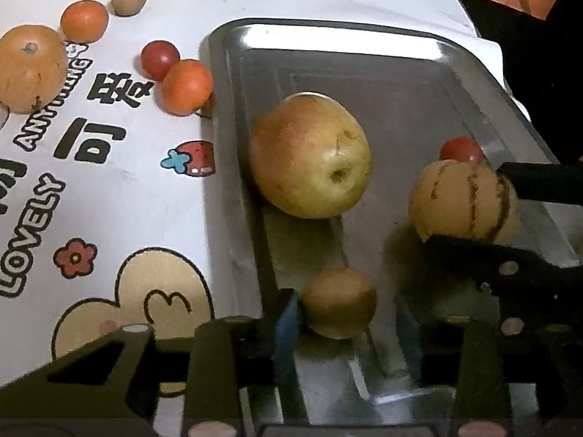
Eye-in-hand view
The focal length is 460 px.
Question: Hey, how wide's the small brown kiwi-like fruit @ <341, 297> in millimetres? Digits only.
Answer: 25

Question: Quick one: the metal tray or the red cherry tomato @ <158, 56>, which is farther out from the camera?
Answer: metal tray

